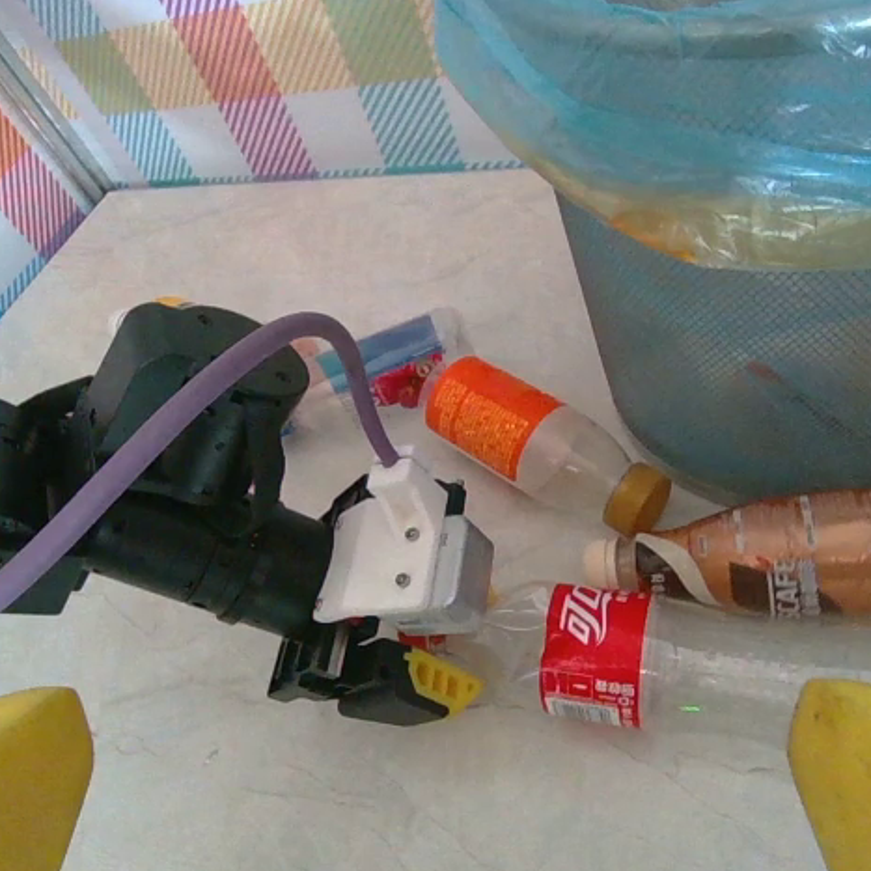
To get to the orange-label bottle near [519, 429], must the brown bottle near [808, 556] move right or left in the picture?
Left
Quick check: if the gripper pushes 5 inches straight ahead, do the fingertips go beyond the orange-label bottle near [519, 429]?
No
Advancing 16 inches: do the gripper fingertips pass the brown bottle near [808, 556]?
Yes
